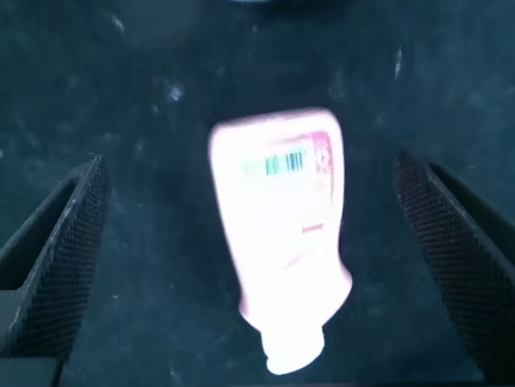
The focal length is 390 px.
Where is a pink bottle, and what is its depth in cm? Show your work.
Position in the image: (277, 156)
Edge pixels: (231, 252), (338, 231)
Span in pixels = √((338 - 231)² + (252 - 231)²) = 109 px
Physical span ≈ 4.4 cm
Distance from the camera = focal length × physical span / span in pixels = 390 × 4.4 / 109 = 15.7 cm
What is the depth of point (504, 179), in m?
0.186
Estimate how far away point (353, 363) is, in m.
0.196
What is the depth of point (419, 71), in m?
0.172
